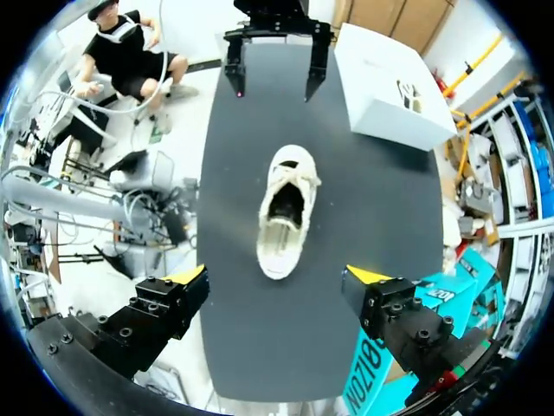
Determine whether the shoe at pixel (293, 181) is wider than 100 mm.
no
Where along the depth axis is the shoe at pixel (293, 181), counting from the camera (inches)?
12.4 in
